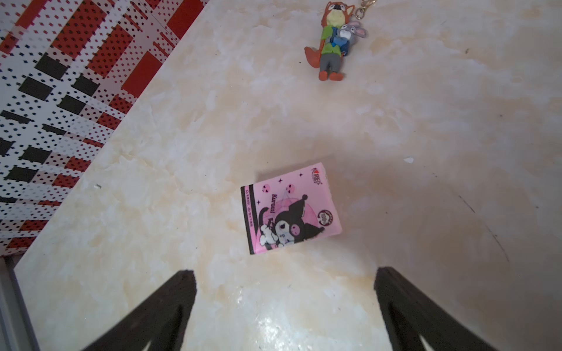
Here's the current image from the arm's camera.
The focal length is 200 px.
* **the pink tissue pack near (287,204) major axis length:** 7 centimetres.
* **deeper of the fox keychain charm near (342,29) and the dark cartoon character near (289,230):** The fox keychain charm.
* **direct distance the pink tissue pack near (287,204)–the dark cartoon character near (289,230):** 2 centimetres.
